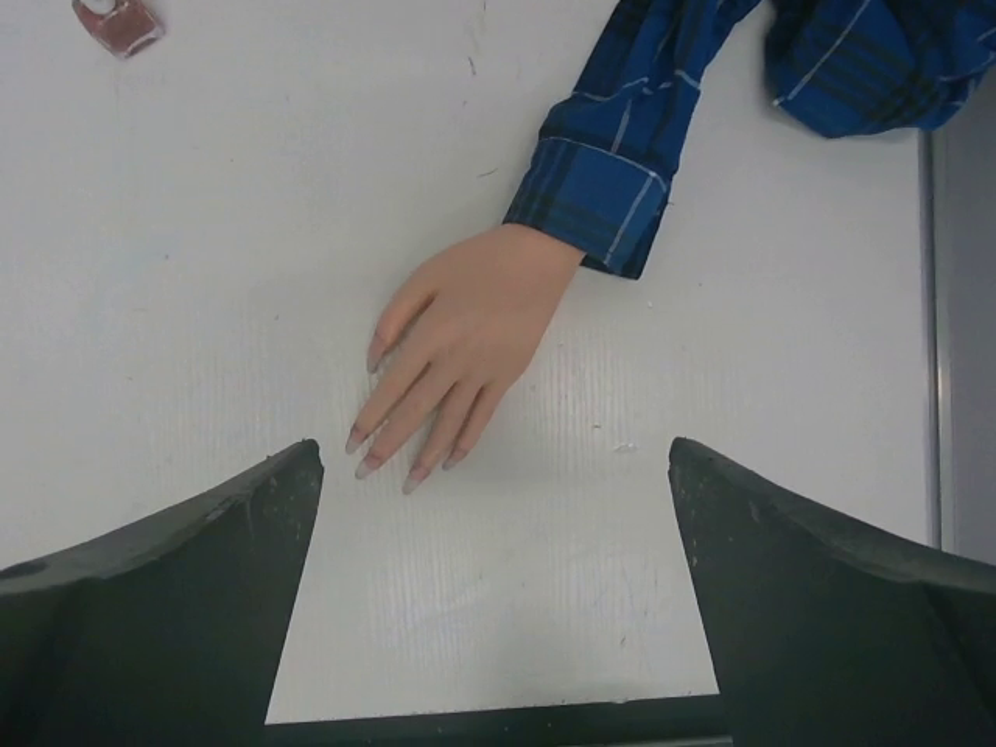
- TCP lateral offset to the small reddish bottle: Left: 0.219 meters.
- the small reddish bottle along-axis offset from the jaw tips: 0.301 meters.
